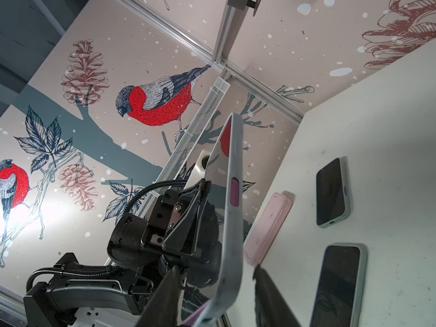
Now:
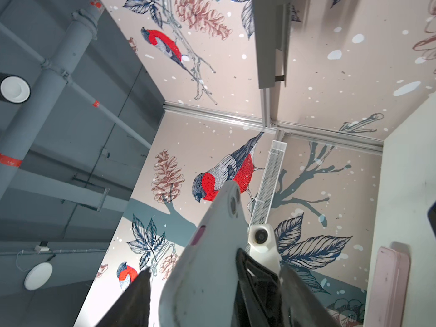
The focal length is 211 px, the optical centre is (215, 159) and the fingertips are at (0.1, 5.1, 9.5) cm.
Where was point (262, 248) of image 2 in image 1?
[203, 173]
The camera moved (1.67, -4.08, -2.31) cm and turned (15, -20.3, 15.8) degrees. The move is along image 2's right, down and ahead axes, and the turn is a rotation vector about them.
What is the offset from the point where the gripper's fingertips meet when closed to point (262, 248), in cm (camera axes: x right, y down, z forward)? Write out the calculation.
In image 1: (203, 173)
Lens distortion: small, but non-square pixels can throw off triangulation
Depth by eye ≈ 29.8 cm
Right of the camera ≈ 6.7 cm
Down from the camera ≈ 11.7 cm
Offset = (right, down, depth) − fingertips = (6.7, 11.7, 29.8) − (0.1, 5.1, 9.5) = (6.6, 6.6, 20.3) cm
If I closed now, would that point be between the fingertips? no
